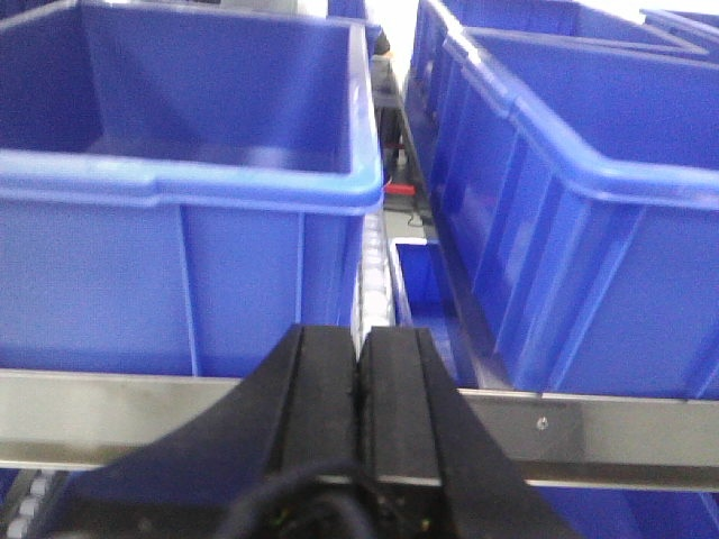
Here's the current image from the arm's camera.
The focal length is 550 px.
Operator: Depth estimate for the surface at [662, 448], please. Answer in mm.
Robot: Roughly 405 mm
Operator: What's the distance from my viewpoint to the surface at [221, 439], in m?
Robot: Roughly 0.07 m
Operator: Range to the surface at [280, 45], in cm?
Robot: Roughly 66 cm
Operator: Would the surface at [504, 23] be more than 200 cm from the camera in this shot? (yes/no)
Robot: No
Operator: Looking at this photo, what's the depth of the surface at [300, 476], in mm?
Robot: Roughly 68 mm
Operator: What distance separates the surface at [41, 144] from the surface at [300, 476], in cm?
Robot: Roughly 64 cm
